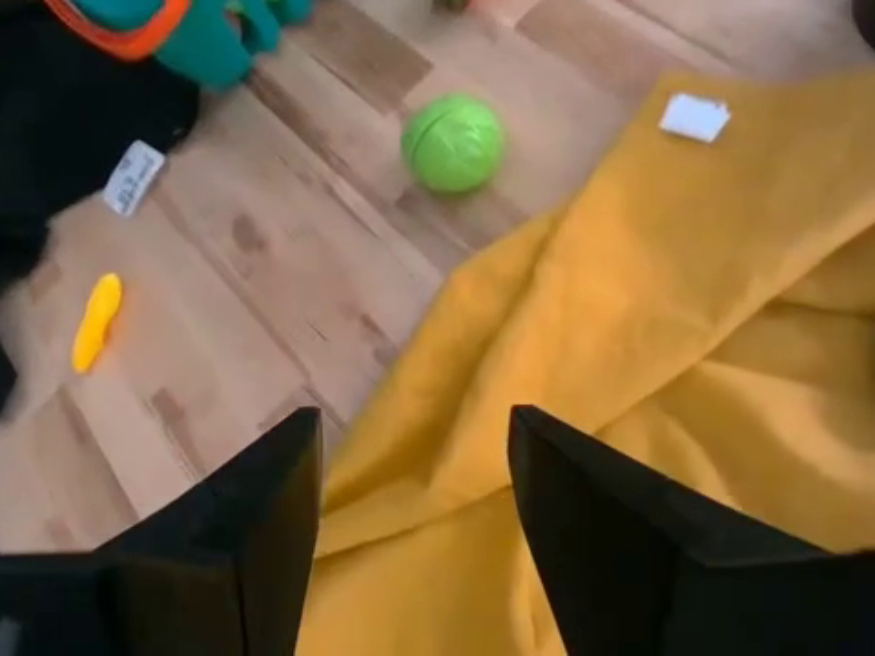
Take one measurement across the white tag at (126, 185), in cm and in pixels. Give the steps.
True span ~ 5.0 cm
Endpoints: (113, 208), (150, 147)
Span in the image = sqrt((150 - 113)**2 + (208 - 147)**2) = 71 px
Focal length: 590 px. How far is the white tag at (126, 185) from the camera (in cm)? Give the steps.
Distance = focal length * true span / span in the image = 590 * 5.0 / 71 = 41.5 cm
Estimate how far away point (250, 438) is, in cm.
32.8
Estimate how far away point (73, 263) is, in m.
0.412
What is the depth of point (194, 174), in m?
0.396
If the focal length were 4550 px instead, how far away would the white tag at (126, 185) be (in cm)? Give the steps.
Distance = focal length * true span / span in the image = 4550 * 5.0 / 71 = 320.4 cm
